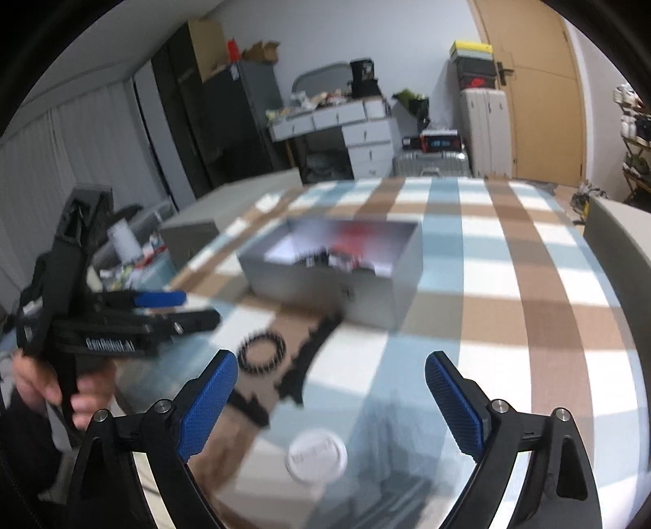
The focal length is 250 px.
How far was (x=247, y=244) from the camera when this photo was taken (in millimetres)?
458

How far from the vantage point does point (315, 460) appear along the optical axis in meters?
0.138

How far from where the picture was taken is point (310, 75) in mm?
1625

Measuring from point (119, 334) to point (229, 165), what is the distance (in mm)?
2471

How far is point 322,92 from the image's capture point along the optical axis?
1.702 meters

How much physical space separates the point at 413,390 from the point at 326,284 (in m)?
0.114

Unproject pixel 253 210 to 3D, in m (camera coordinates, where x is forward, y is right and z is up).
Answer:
(0.597, -0.200, 0.184)

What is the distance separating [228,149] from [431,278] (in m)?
2.382

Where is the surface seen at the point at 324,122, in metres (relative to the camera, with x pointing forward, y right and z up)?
(1.535, -0.061, 1.145)

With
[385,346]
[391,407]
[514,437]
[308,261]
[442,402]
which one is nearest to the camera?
[514,437]

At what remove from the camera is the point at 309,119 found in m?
1.560

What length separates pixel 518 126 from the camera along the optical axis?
1304mm

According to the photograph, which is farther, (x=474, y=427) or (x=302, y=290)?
(x=302, y=290)

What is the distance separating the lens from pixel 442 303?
0.744ft

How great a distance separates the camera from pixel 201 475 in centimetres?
13.3

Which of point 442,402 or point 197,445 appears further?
point 442,402

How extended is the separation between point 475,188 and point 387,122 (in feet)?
4.310
